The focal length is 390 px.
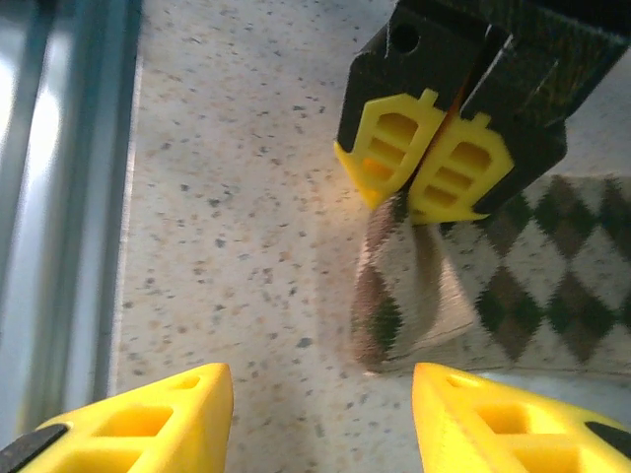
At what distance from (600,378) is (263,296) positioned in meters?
0.133

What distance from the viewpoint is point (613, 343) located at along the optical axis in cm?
15.2

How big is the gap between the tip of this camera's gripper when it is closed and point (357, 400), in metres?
0.045

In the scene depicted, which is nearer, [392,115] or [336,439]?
[392,115]

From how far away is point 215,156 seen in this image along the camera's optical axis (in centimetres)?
15.6

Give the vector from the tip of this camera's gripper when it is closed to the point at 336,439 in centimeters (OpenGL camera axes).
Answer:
(0.5, -3.1, -3.3)

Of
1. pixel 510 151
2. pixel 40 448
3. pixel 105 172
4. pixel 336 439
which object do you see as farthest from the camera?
pixel 105 172

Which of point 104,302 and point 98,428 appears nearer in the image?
point 98,428

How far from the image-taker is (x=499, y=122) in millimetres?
86

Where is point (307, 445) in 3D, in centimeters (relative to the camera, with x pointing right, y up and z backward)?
(-0.3, -6.6, -12.4)

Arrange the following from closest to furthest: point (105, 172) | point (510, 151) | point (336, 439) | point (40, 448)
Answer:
point (40, 448) < point (510, 151) < point (336, 439) < point (105, 172)

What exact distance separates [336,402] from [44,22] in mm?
198

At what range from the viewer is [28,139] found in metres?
0.146

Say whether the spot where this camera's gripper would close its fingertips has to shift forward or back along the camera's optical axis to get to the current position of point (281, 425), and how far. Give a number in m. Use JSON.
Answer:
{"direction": "forward", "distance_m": 0.032}

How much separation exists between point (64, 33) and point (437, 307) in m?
0.189

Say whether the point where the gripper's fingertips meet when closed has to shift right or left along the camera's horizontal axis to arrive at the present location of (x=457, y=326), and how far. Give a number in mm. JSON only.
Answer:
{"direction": "right", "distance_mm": 42}

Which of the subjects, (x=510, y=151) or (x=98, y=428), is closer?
(x=98, y=428)

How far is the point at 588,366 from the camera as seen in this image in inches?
5.81

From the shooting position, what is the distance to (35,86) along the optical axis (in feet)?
0.505

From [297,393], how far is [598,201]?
157 mm

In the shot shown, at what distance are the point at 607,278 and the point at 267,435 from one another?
0.497 ft

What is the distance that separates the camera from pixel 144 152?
0.151 metres

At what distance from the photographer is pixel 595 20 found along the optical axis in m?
0.065

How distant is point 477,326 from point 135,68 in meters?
0.175

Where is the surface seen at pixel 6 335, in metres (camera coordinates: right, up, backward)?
(-0.099, -0.030, -0.121)

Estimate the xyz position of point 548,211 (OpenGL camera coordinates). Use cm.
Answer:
(10.0, 1.3, -16.5)

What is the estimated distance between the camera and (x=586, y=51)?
0.068m
